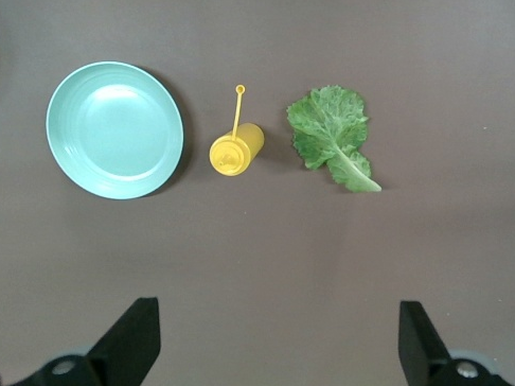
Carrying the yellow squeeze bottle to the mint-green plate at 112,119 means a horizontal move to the left in the frame.
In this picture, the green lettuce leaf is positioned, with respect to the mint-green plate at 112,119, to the right.
